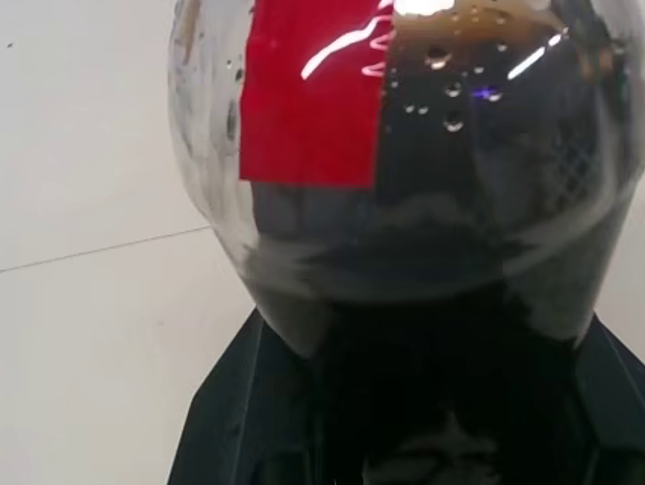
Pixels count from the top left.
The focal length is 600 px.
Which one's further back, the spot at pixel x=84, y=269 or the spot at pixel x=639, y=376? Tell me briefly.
The spot at pixel x=84, y=269 lies farther out.
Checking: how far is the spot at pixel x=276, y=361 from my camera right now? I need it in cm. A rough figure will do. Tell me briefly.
Looks like 7 centimeters.
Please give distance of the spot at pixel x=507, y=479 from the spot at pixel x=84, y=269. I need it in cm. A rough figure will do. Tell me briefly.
roughly 19 centimeters
